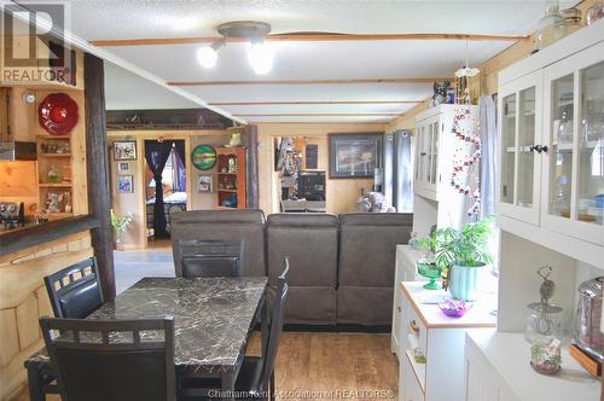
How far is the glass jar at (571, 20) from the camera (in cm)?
157.2
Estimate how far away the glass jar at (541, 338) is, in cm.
187.1
